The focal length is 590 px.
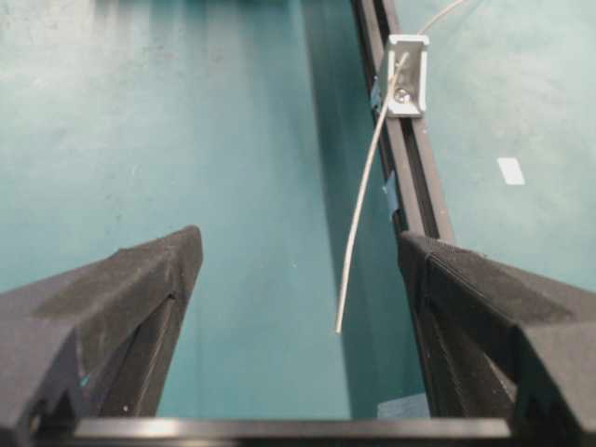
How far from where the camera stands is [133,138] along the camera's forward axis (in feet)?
1.018

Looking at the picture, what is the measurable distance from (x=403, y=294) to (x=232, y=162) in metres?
0.110

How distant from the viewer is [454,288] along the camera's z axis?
127 mm

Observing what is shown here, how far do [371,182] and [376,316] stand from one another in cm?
7.5

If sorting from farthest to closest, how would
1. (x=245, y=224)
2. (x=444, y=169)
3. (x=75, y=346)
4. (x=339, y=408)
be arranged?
1. (x=444, y=169)
2. (x=245, y=224)
3. (x=339, y=408)
4. (x=75, y=346)

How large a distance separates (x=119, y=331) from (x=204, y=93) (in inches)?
9.60

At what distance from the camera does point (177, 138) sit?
313 millimetres

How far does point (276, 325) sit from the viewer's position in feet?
0.852

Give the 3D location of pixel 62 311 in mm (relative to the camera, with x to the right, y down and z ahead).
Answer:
(-37, 15, 97)

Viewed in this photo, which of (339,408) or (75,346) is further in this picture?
(339,408)

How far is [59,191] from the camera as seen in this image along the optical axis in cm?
28.8

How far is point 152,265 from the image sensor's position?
0.125 meters

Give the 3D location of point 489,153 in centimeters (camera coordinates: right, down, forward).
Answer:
(11.2, -3.7, 32.8)

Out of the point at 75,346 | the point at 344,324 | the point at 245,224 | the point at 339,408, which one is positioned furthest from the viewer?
the point at 245,224

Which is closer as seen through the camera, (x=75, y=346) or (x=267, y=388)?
(x=75, y=346)

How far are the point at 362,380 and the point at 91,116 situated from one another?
0.195 metres

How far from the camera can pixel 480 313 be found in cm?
11.4

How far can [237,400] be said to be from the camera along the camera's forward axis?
24.0 centimetres

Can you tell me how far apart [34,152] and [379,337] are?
193 millimetres

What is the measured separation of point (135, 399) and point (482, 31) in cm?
34.8

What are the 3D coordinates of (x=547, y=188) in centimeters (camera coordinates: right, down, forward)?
(13.9, -1.7, 31.7)

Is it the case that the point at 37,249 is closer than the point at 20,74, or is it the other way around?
the point at 37,249

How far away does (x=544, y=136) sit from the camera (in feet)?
1.112
